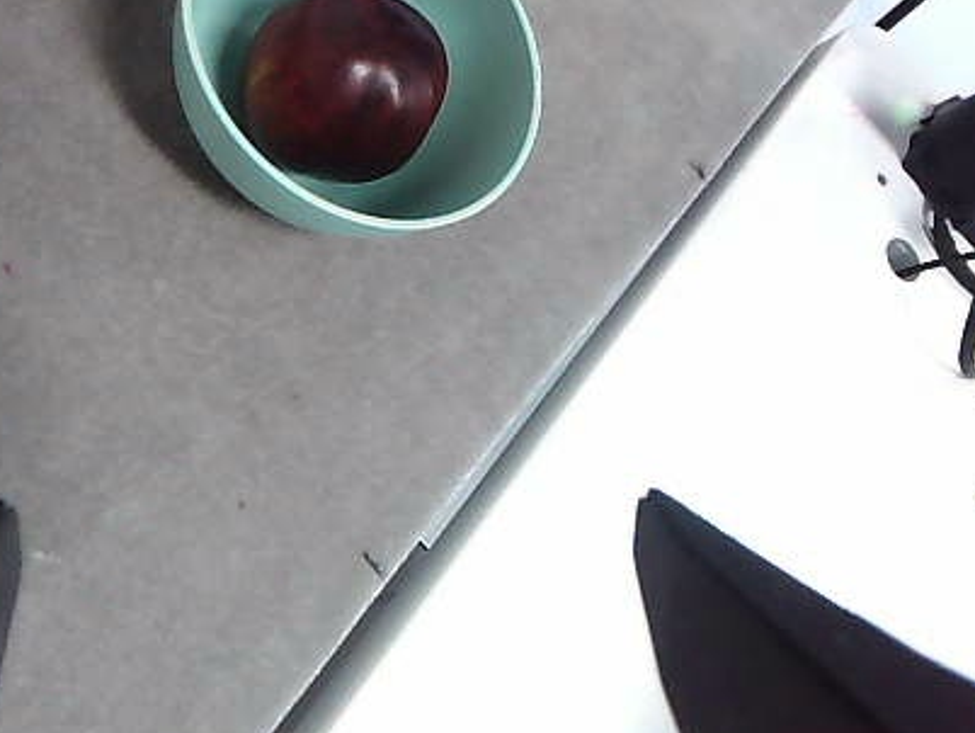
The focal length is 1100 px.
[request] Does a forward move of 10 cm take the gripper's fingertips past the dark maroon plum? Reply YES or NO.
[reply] NO
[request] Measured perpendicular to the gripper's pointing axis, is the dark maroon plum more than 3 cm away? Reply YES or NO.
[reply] NO
